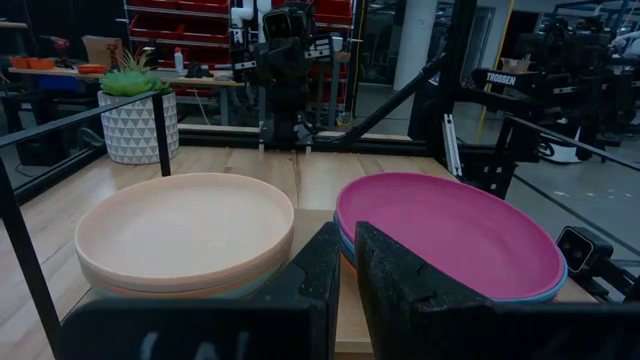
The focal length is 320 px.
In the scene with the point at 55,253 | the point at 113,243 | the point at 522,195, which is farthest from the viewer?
the point at 522,195

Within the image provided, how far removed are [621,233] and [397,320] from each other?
2689 mm

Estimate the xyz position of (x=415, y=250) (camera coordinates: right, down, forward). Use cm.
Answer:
(8.7, 6.2, 30.1)

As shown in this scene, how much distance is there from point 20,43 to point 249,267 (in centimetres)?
420.2

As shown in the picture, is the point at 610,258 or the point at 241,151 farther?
the point at 241,151

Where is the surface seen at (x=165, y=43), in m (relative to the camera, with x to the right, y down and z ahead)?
(-1.652, -1.476, 3.387)

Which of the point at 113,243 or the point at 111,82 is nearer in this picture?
the point at 113,243

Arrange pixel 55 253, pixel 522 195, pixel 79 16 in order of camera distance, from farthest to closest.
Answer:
pixel 79 16, pixel 522 195, pixel 55 253

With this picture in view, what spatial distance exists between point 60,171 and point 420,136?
0.801 meters

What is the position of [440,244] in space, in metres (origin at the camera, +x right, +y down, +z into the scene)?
(0.115, 0.059, 0.313)

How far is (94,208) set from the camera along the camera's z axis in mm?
282

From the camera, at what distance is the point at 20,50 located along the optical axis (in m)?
3.061

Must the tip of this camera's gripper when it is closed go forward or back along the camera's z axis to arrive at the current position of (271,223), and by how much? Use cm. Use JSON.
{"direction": "forward", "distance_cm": 20.9}

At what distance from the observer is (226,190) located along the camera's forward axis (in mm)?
367

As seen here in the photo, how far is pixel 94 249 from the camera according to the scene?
0.254m

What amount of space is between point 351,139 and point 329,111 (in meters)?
2.574

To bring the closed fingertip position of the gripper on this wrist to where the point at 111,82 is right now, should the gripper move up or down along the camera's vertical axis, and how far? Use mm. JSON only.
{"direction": "up", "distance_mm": 198}

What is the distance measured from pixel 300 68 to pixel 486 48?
4.357 metres

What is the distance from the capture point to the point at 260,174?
0.620 meters

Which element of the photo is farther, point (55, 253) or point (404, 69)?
point (404, 69)

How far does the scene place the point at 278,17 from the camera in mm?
561

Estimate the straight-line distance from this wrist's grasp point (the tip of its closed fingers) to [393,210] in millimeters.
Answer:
253

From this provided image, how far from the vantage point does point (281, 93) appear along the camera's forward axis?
686mm

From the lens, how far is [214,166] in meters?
0.640

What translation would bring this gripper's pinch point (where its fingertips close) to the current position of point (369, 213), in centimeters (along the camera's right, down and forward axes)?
(3.9, 1.2, 22.9)

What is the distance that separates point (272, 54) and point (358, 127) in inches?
13.40

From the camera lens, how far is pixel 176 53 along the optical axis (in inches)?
124.71
